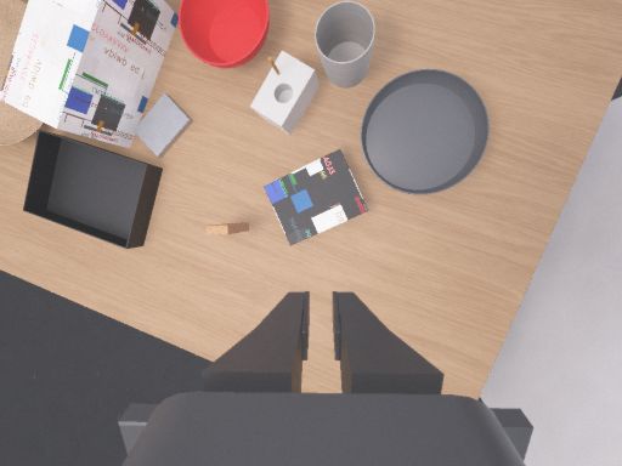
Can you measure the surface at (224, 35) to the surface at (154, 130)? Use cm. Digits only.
15.9
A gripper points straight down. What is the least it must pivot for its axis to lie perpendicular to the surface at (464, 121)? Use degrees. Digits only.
0
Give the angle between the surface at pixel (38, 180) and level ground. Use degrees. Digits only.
90
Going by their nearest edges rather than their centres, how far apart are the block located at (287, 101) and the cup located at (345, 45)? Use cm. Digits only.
1.1
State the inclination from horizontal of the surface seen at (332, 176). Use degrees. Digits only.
0
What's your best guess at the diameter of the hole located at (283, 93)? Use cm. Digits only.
2.3
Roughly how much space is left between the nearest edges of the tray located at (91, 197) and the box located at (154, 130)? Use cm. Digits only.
1.3
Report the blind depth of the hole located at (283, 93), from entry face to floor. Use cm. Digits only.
2.0
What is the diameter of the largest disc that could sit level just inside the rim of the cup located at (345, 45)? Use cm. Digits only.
6.0
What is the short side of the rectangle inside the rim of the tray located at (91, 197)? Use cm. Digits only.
11.7
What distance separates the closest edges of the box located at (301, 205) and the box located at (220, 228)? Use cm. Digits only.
4.6
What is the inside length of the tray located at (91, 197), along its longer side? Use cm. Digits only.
17.2
